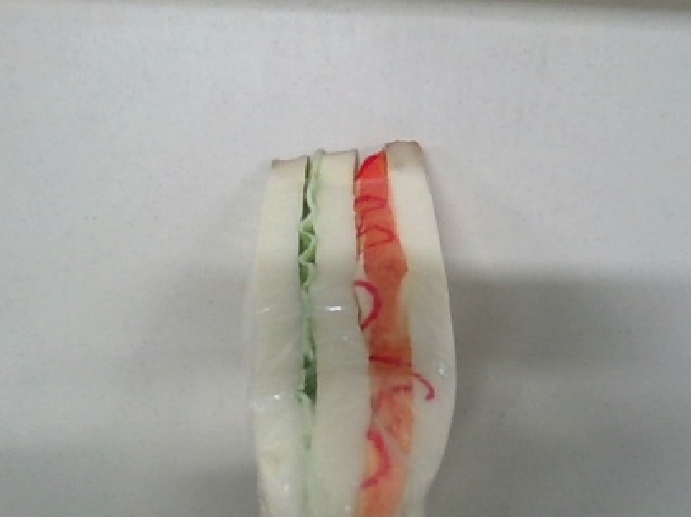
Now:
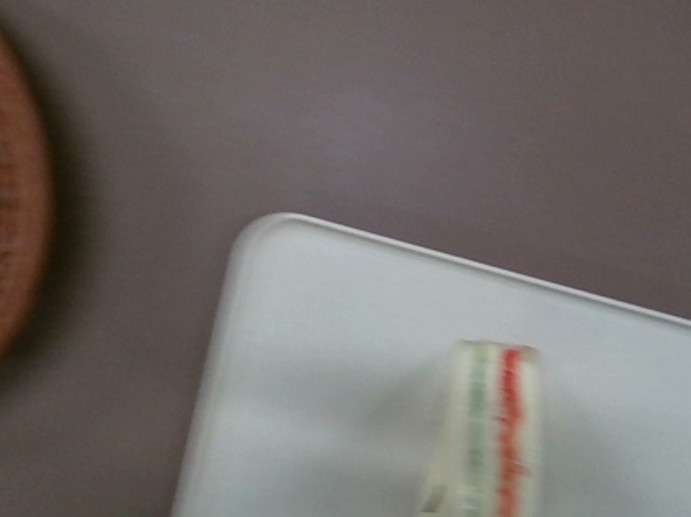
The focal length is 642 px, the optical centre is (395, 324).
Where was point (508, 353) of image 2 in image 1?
[363, 163]
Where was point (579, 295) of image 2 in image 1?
[471, 7]
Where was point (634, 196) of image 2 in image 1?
out of view
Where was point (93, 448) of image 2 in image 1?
out of view
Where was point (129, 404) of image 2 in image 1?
out of view
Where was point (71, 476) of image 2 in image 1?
out of view
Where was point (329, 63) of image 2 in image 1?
out of view
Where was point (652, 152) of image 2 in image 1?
out of view
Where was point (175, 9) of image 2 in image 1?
out of view
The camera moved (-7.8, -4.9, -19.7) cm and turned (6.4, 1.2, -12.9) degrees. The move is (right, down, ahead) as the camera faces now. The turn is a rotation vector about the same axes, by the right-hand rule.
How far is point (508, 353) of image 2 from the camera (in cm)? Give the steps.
Match in image 1: (363, 163)
Lens distortion: small
Corrected for the turn = (363, 163) rotated by (-6.4, -1.2, 12.9) degrees = (379, 232)
Shift in x = 379 - 508 = -129 px
Pixels from centre = 379 - 395 = -16 px
Depth = (focal length × move right - pixels from centre × move ahead) / shift = (642 × (-7.8) - (-16) × (-19.7)) / (-129) = (-5007.6 - 315.2) / (-129) = -5322.8 / (-129) = 41.3 cm
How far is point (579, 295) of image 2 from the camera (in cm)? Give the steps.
Match in image 1: (471, 7)
Lens distortion: small
Corrected for the turn = (471, 7) rotated by (-6.4, -1.2, 12.9) degrees = (512, 114)
Shift in y = 114 - 295 = -181 px
Pixels from centre = 114 - 324 = -210 px
Depth = (focal length × move down - pixels from centre × move ahead) / shift = (642 × (-4.9) - (-210) × (-19.7)) / (-181) = (-3145.8 - 4137) / (-181) = -7282.8 / (-181) = 40.2 cm
